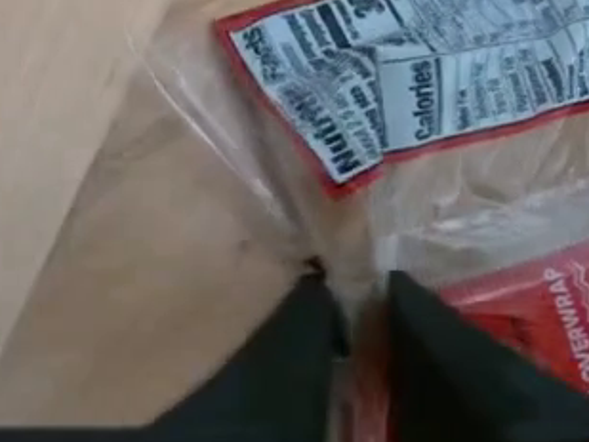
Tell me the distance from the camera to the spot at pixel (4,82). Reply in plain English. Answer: Roughly 3.8 in.
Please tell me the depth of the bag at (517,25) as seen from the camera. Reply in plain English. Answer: It's about 4.3 in away.
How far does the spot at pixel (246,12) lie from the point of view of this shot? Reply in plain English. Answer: Around 4.0 in.
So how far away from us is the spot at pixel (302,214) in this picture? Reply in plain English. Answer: Approximately 4.0 in.
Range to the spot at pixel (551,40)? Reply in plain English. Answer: About 4.4 in.
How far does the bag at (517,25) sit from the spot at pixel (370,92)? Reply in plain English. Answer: Estimated: 1.3 in.
